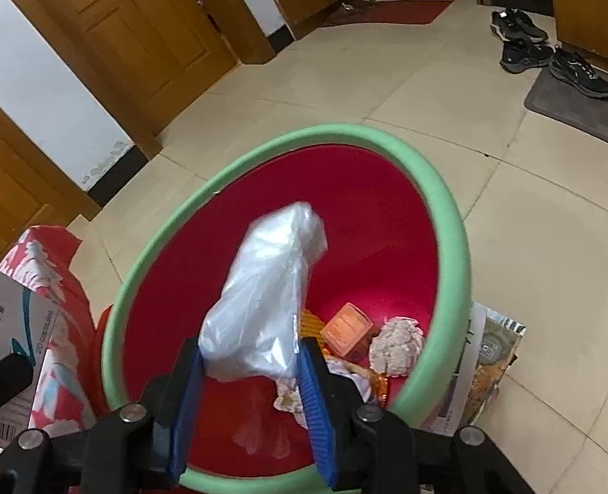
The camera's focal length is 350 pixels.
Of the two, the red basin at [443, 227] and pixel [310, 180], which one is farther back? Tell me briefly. Depth comparison of the red basin at [443, 227] and pixel [310, 180]: the farther is pixel [310, 180].
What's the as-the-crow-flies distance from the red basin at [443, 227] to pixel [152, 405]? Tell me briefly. The distance from the red basin at [443, 227] to pixel [152, 405] is 0.134 m.
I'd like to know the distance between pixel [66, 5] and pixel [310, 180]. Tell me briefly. The straight-line distance between pixel [66, 5] and pixel [310, 180] is 1.863 m.
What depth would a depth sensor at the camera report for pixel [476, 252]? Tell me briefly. Looking through the camera, pixel [476, 252] is about 0.706 m away.
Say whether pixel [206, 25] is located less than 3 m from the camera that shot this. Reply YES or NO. YES.
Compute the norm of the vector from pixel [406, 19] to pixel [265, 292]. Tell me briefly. Straight-line distance, pixel [406, 19] to pixel [265, 292]: 2.026 m.
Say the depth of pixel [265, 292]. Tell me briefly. The distance between the lens and pixel [265, 292] is 0.124 m.
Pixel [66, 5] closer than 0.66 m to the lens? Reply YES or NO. NO.
